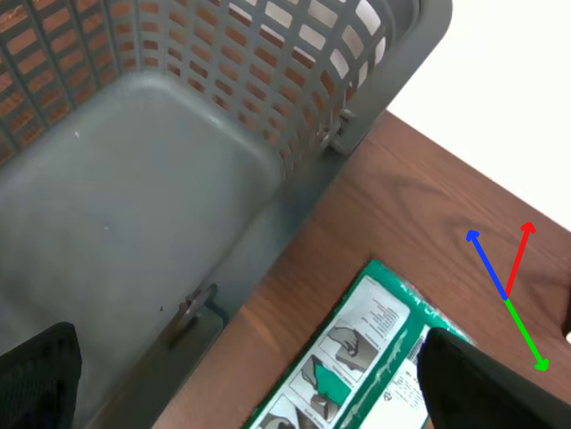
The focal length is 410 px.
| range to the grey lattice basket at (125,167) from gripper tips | 40 centimetres. |
